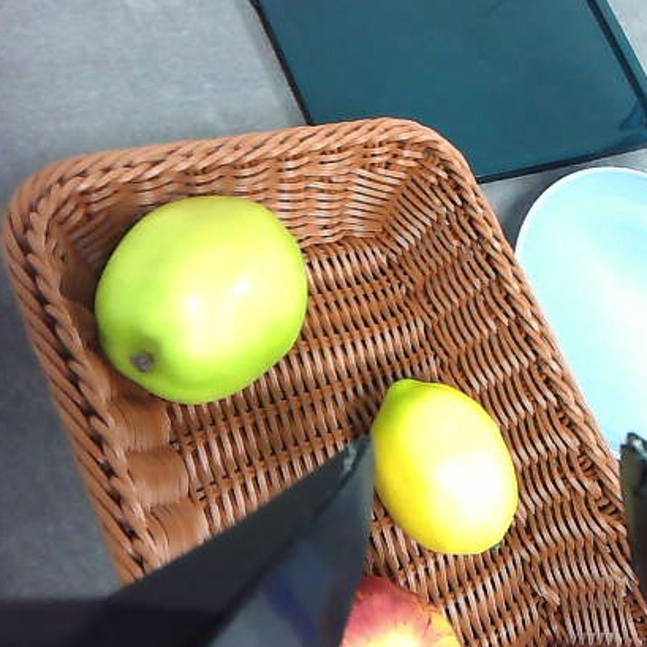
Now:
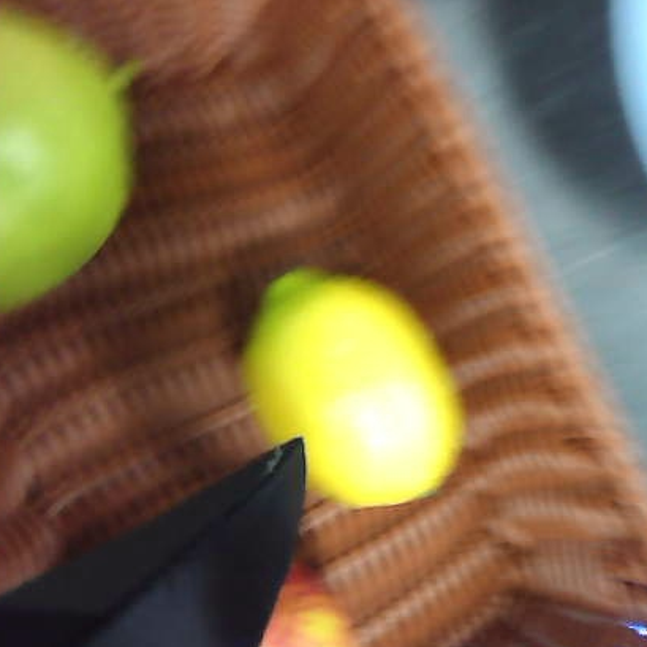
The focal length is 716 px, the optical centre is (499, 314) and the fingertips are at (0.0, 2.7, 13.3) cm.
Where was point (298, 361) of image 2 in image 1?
[415, 437]
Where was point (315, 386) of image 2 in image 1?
[426, 456]
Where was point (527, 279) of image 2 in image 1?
[560, 385]
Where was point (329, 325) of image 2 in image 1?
[437, 411]
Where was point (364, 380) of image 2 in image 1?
[463, 451]
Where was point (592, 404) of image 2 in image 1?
[607, 478]
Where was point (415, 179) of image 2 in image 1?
[485, 314]
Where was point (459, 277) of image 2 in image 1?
[514, 386]
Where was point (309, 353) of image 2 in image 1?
[422, 431]
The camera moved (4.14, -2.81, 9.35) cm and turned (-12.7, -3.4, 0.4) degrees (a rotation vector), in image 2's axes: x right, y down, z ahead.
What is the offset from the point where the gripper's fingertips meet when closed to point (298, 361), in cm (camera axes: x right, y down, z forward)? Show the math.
Match in image 1: (415, 437)
Lens distortion: small
Corrected for the turn = (415, 437) rotated by (12.7, 3.4, -0.4) degrees = (459, 277)
Shift in x = 459 - 298 = 161 px
Pixels from centre = 459 - 499 = -40 px
Depth = (focal length * move right - pixels from centre * move ahead) / shift = (716 * 4.14 - (-40) * 9.35) / 161 = (2964.24 - (-374)) / 161 = 3338.24 / 161 = 20.7 cm
Right of the camera = (x - centre x) * depth / focal length = (298 - 499) * 20.7 / 716 = -5.8 cm
Down from the camera = (y - centre y) * depth / focal length = (361 - 314) * 20.7 / 716 = 1.4 cm
From the fingertips = (right, down, depth) - fingertips = (-5.8, 1.4, 20.7) - (0.0, 2.7, 13.3) = (-5.8, -1.3, 7.4) cm
Between the fingers? no
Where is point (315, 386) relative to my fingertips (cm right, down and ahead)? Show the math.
Match in image 1: (426, 456)
Lens distortion: small
Corrected for the turn = (426, 456) rotated by (12.7, 3.4, -0.4) degrees = (470, 296)
Shift in x = 470 - 315 = 155 px
Pixels from centre = 470 - 499 = -29 px
Depth = (focal length * move right - pixels from centre * move ahead) / shift = (716 * 4.14 - (-29) * 9.35) / 155 = (2964.24 - (-271.15)) / 155 = 3235.39 / 155 = 20.9 cm
Right of the camera = (x - centre x) * depth / focal length = (315 - 499) * 20.9 / 716 = -5.4 cm
Down from the camera = (y - centre y) * depth / focal length = (386 - 314) * 20.9 / 716 = 2.1 cm
From the fingertips = (right, down, depth) - fingertips = (-5.4, 2.1, 20.9) - (0.0, 2.7, 13.3) = (-5.4, -0.6, 7.6) cm
Between the fingers? no
